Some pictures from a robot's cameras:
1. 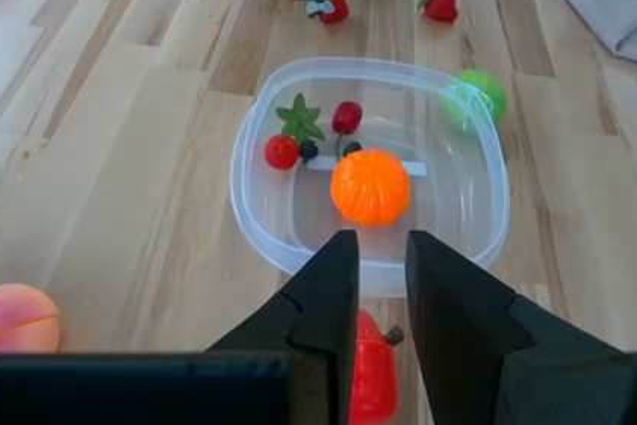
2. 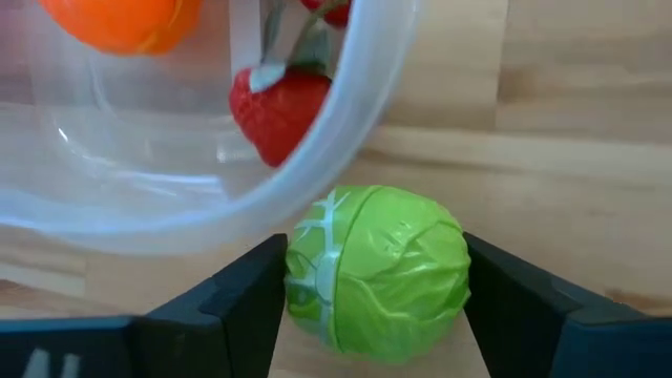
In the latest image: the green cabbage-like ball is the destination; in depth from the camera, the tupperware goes closer
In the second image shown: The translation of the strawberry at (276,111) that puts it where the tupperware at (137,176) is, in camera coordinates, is 66 millimeters left, 19 millimeters down and 35 millimeters forward.
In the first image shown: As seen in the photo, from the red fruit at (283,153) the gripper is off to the right.
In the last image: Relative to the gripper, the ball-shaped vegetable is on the left.
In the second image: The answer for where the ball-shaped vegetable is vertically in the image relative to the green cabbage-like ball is up.
